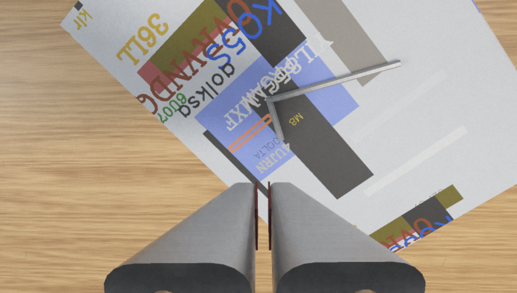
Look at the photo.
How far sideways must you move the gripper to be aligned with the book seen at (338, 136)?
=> 4.2 centimeters to the right
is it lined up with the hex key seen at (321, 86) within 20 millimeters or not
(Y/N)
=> N
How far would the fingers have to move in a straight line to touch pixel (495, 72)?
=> 14.2 centimeters
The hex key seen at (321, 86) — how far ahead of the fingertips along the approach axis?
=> 7.8 centimeters
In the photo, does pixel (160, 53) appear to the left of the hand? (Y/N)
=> Y
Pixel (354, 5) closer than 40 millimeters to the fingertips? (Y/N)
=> N
